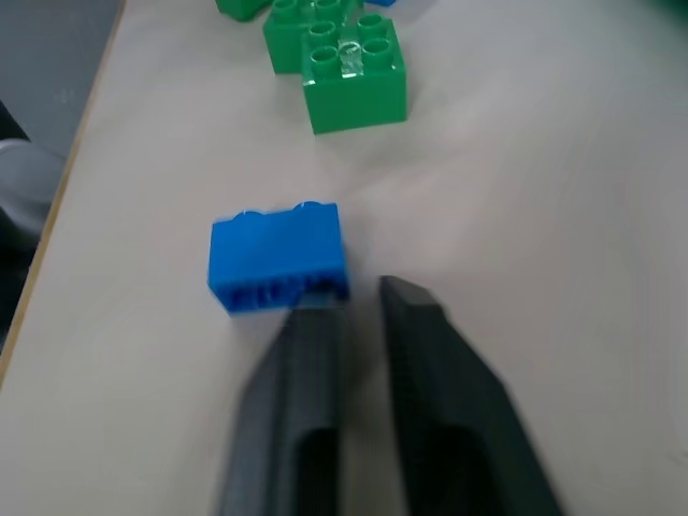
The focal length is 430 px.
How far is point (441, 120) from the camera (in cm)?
14.0
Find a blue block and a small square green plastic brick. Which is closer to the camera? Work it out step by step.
Blue block: at (269, 257), depth: about 9.6 cm
Small square green plastic brick: at (355, 70), depth: about 13.4 cm
Compare the depths: 9.6 < 13.4
Answer: blue block
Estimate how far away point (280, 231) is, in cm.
10.0
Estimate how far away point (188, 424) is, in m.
0.095
